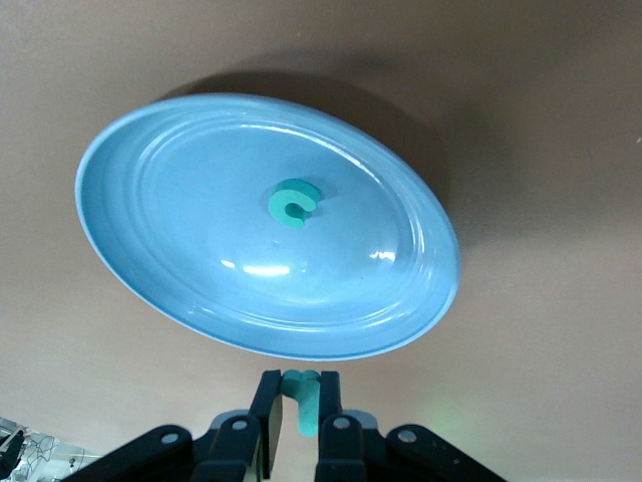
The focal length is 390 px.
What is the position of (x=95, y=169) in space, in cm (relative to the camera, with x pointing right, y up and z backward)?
(-10.4, 3.5, -17.6)

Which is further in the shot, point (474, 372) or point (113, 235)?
point (474, 372)

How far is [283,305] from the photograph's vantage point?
0.851 ft

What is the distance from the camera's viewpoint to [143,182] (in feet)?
0.632

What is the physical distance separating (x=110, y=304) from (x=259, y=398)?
236 millimetres

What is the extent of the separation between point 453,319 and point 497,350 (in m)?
0.052

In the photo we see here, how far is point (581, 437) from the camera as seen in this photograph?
0.373 m

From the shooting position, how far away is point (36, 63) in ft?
0.543

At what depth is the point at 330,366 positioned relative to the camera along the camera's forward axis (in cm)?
33.6

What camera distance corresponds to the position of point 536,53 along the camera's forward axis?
0.439 feet

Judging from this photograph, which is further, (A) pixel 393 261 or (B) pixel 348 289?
(B) pixel 348 289

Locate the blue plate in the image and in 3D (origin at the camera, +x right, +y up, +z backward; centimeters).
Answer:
[151, 271], at (-10.7, -1.6, -24.1)

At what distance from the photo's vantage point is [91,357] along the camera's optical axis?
16.22 inches

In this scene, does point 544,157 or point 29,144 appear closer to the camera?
point 544,157

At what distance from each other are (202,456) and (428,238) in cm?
12.7

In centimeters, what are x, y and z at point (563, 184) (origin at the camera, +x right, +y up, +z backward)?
(10.6, 2.7, -17.0)

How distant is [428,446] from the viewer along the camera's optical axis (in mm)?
104
